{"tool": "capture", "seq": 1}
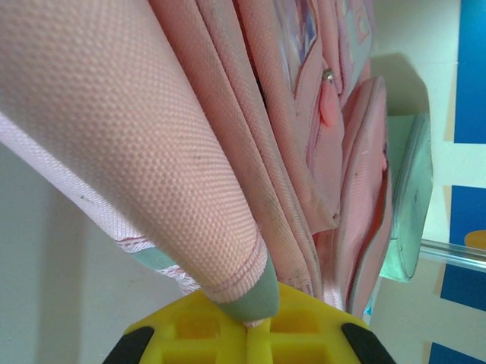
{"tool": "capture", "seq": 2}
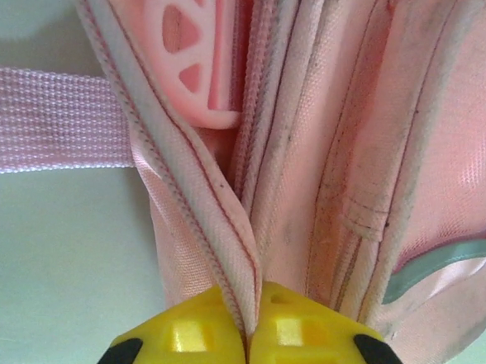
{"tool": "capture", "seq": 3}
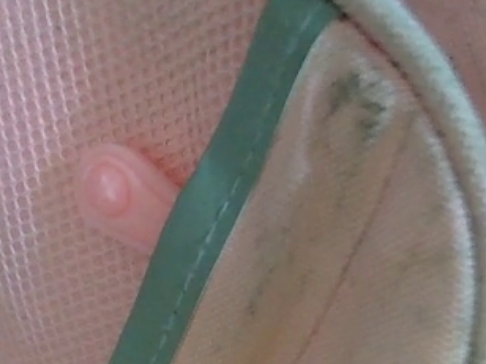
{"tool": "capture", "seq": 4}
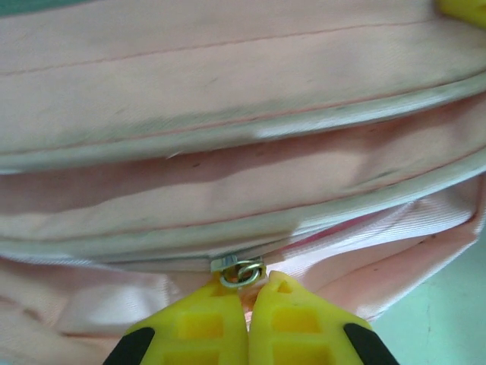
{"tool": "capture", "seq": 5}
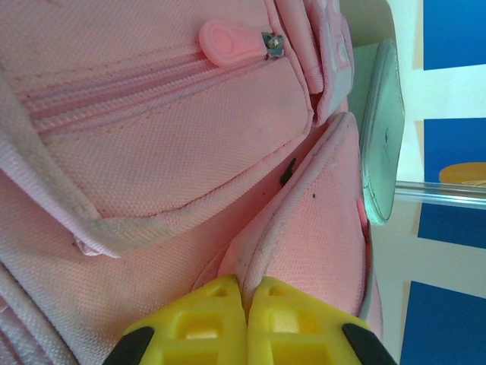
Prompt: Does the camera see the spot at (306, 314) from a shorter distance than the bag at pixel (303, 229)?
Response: yes

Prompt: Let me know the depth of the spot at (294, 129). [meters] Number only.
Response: 0.13

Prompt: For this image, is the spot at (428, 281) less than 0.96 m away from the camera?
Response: yes

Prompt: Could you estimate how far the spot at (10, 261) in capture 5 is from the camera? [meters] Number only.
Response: 0.06

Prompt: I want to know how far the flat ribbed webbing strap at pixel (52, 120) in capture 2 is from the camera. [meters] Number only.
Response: 0.08

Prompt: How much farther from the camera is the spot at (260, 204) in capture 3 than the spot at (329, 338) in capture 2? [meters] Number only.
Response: 0.02

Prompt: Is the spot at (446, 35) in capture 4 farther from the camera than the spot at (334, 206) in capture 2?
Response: no

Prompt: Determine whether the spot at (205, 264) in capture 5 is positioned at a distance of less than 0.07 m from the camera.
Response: no

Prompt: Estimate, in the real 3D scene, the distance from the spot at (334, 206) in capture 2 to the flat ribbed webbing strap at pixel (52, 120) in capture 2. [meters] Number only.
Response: 0.08

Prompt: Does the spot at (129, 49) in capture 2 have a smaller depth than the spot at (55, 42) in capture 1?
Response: no

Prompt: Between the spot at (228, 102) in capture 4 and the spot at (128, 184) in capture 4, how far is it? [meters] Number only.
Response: 0.04

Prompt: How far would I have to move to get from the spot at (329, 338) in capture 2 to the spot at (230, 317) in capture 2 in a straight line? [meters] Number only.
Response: 0.02

